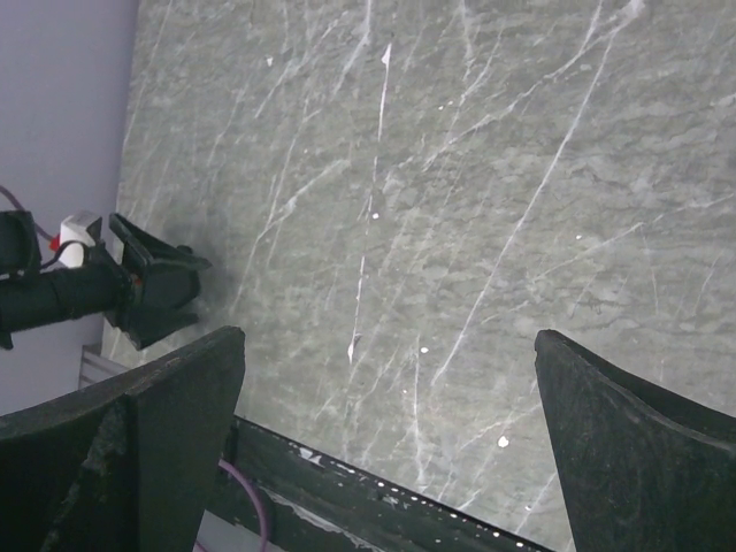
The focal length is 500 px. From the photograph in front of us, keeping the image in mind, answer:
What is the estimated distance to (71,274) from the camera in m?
0.555

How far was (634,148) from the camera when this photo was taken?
36.0 cm

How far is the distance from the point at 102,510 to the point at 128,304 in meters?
0.540

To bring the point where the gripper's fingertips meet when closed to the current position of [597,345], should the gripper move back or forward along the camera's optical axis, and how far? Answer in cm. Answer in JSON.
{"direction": "forward", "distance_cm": 22.2}

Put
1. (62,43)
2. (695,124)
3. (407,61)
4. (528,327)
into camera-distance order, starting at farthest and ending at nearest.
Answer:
(62,43), (407,61), (528,327), (695,124)

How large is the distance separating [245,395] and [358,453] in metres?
0.177

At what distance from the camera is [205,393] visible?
12.4 centimetres

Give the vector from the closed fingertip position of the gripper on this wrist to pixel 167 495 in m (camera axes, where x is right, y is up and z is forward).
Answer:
(-0.047, -0.027, -0.043)

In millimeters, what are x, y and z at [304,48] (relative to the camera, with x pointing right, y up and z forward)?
(-72, 260, 576)

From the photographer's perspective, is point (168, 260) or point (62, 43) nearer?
point (168, 260)

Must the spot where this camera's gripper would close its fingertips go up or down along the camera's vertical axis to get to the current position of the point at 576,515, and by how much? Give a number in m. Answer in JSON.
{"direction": "down", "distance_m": 0.037}

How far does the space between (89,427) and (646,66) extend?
16.36 inches

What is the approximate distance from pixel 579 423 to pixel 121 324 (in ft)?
1.930

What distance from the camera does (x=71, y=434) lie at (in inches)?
3.07

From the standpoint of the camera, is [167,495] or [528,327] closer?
[167,495]

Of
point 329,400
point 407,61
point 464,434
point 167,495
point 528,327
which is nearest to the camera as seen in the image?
point 167,495

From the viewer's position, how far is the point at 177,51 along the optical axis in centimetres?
73.1

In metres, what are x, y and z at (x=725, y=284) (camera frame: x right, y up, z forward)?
(0.245, -0.006, 0.322)

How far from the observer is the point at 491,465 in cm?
42.0

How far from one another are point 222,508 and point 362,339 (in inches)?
11.87

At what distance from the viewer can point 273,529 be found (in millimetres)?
568

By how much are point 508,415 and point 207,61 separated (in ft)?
1.950

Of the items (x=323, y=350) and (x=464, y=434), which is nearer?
(x=464, y=434)

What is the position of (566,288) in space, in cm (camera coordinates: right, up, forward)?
(15.9, -1.0, 38.7)

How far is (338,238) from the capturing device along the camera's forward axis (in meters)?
0.534

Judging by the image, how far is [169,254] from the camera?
0.598 m

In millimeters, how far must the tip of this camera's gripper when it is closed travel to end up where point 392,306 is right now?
339
